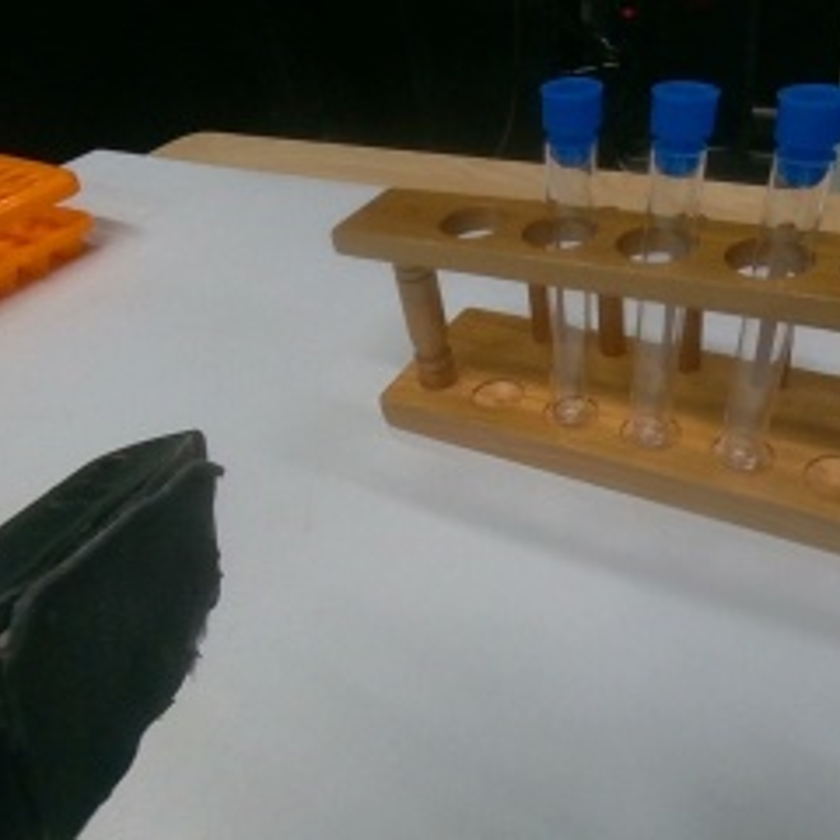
**How wide do my fingers need to spread to hold the blue cap near (575,92)? Report lengths in centimetres. Digits only.**
1.5

**Say the depth of the blue cap near (575,92). Report lengths in centimetres. Digits only.**
19.7

**How long is the blue cap near (575,92), measured along its longest visible side? Report lengths in centimetres. Digits only.**
2.1

